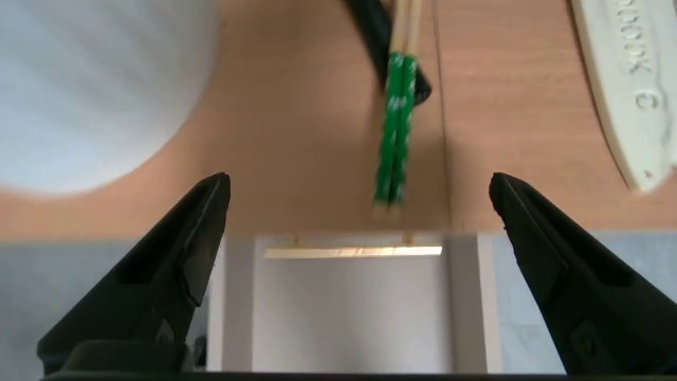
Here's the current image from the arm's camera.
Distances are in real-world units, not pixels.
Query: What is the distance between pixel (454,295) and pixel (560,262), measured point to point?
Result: approx. 47.5 centimetres
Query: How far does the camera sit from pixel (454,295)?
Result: approx. 52.3 centimetres
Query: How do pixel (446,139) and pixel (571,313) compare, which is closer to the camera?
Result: pixel (571,313)
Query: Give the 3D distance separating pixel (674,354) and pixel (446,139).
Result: approx. 11.9 centimetres
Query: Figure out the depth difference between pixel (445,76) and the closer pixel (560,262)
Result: approx. 8.6 centimetres
